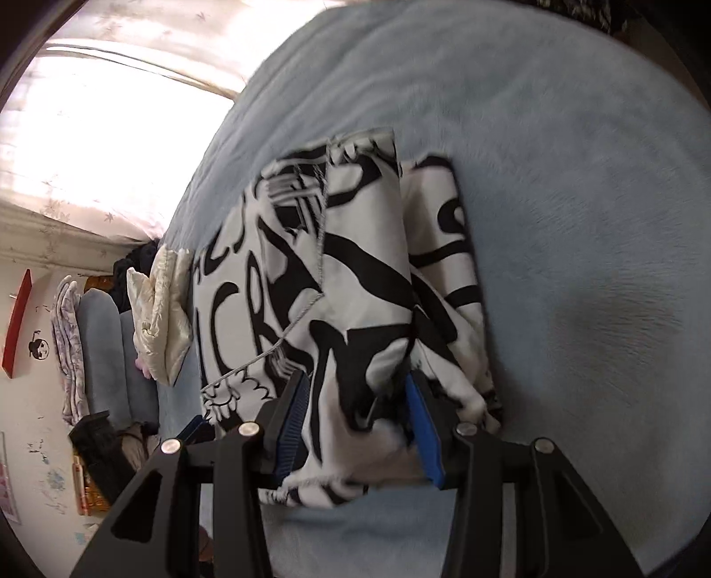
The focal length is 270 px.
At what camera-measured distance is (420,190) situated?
6.58 inches

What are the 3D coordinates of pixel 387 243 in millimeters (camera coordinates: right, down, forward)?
(15, -31, 131)

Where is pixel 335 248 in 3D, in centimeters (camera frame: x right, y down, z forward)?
(-1.2, -3.1, 14.3)

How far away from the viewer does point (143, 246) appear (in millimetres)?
1236

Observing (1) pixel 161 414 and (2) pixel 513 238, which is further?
(1) pixel 161 414

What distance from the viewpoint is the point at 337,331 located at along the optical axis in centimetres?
13.9

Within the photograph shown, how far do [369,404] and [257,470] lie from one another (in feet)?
0.210

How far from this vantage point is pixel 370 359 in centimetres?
12.0

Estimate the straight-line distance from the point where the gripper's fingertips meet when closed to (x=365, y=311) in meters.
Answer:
0.034

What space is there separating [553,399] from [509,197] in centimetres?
11.8

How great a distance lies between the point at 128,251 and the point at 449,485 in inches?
74.10

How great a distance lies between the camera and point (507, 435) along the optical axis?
0.117m

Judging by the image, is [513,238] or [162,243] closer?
[513,238]

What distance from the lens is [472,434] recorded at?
0.069m

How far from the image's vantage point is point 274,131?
0.413 metres

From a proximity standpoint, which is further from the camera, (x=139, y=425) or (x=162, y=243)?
(x=162, y=243)

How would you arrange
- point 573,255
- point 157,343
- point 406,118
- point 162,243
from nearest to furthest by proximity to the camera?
point 573,255 → point 406,118 → point 157,343 → point 162,243

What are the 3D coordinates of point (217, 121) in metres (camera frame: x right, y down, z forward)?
(-0.658, -0.868, 0.945)

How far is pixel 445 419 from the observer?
7.9 cm

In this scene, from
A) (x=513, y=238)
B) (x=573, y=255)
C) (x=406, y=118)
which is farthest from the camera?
(x=406, y=118)

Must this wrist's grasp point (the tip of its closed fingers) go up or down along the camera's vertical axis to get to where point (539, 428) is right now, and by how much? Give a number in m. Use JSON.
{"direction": "down", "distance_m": 0.025}

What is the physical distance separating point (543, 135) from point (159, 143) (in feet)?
4.867

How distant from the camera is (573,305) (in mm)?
107

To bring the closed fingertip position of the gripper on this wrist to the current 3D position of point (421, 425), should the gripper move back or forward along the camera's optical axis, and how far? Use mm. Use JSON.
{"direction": "back", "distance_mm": 43}

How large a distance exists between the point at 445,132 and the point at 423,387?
192mm

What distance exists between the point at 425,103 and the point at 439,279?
177 millimetres

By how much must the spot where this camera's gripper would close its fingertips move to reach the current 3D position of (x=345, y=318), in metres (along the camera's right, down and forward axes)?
(-0.007, -0.030, 0.008)
